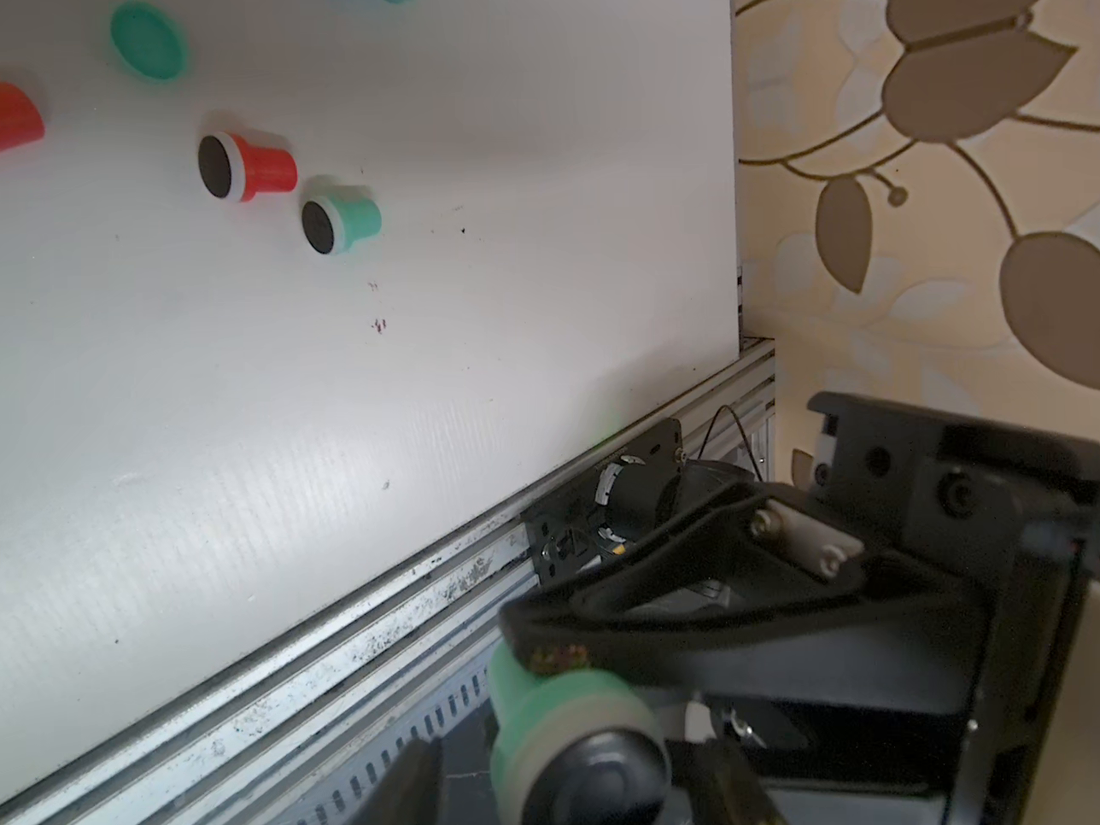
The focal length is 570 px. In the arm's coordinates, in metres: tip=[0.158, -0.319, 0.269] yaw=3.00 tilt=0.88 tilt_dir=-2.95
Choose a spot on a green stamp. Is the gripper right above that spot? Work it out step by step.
Green stamp: at (574, 759)
Spot straight below the gripper: (572, 767)
Error right in the picture ≈ -0.004 m
Error up in the picture ≈ 0.007 m
Picture right, in the arm's axes = (cos(yaw), sin(yaw)) = (cos(3.00), sin(3.00)) = (-0.990, 0.141)
Picture up, in the arm's axes = (-sin(yaw), cos(yaw)) = (-0.141, -0.990)
Move = error right × picture right + error up × picture up = -0.004 × (-0.990, 0.141) + 0.007 × (-0.141, -0.990) = (0.003, -0.007) m
Goal = tip + move = (0.158, -0.319) + (0.003, -0.007) = (0.161, -0.326) m
Length of the move = √(0.003² + (-0.007)²) = 0.008 m
Lined up (within 0.02 m)? 0.008 < 0.02, so yes
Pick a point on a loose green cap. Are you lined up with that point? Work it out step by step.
Loose green cap: at (149, 39)
Spot straight below the gripper: (572, 767)
Error right in the picture ≈ 0.020 m (measured in the arm's xy plane; from this camera angle, the point appears left of the landing spot)
Error up in the picture ≈ 0.170 m
Picture right, in the arm's axes = (cos(yaw), sin(yaw)) = (cos(3.00), sin(3.00)) = (-0.990, 0.141)
Picture up, in the arm's axes = (-sin(yaw), cos(yaw)) = (-0.141, -0.990)
Move = error right × picture right + error up × picture up = 0.020 × (-0.990, 0.141) + 0.170 × (-0.141, -0.990) = (-0.044, -0.165) m
Goal = tip + move = (0.158, -0.319) + (-0.044, -0.165) = (0.114, -0.484) m
Length of the move = √((-0.044)² + (-0.165)²) = 0.171 m
Lined up (within 0.02 m)? 0.171 ≥ 0.02, so no
